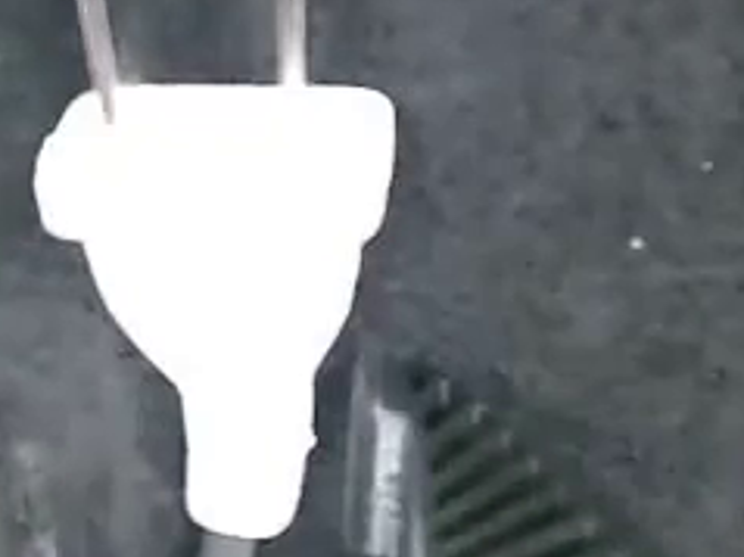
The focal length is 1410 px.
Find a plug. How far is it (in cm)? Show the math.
Pixel: (225, 206)
Edges: (40, 196), (358, 255)
Size in the image = sqrt((358 - 40)**2 + (255 - 196)**2) = 323 px
Real size ~ 2.3 cm
Distance = focal length * real size / size in the image = 1410 * 2.3 / 323 = 10.0 cm
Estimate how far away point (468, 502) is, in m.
0.103
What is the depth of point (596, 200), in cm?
10.4
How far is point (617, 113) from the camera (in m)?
0.101
